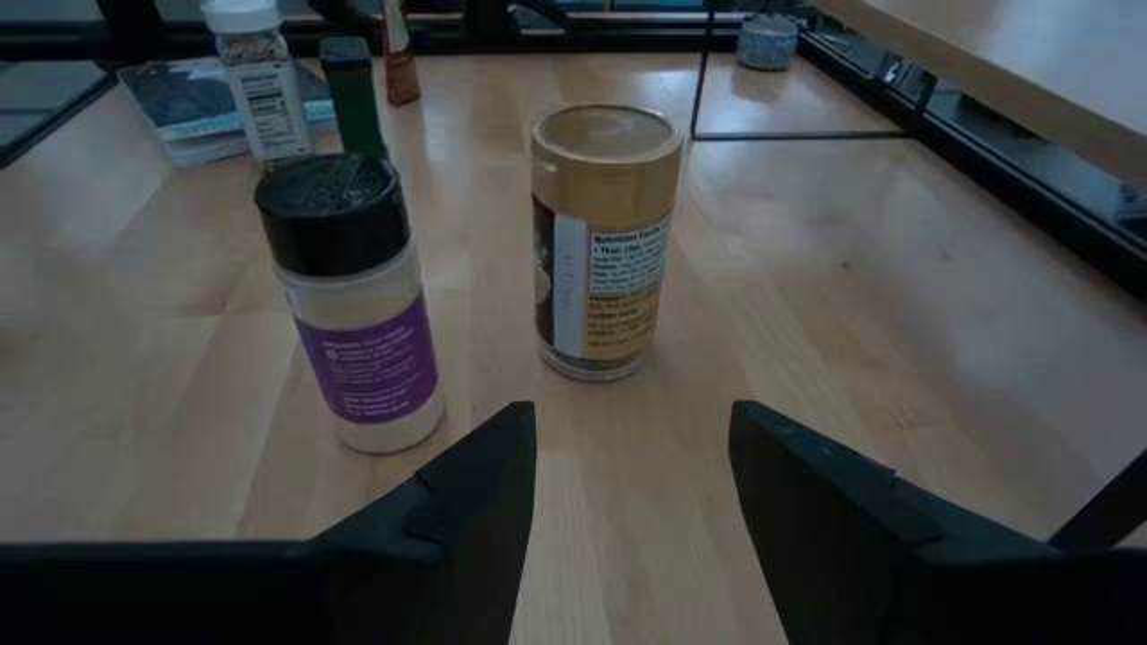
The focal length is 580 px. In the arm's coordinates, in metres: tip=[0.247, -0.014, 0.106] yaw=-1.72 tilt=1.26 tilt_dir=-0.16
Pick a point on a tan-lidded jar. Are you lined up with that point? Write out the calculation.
Tan-lidded jar: at (606, 146)
Where the gripper would land if lowered vertically: below the image
Offset right in the image ≈ 0.000 m
Offset up in the image ≈ 0.145 m
Image right, in the arm's axes = (cos(yaw), sin(yaw)) = (cos(-1.72), sin(-1.72)) = (-0.149, -0.989)
Image up, in the arm's axes = (-sin(yaw), cos(yaw)) = (0.989, -0.149)
Move = offset right × image right + offset up × image up = 0.000 × (-0.149, -0.989) + 0.145 × (0.989, -0.149) = (0.143, -0.022) m
Goal = tip + move = (0.247, -0.014) + (0.143, -0.022) = (0.390, -0.036) m
Length of the move = √(0.143² + (-0.022)²) = 0.145 m
Lined up (within 0.02 m)? 0.145 ≥ 0.02, so no
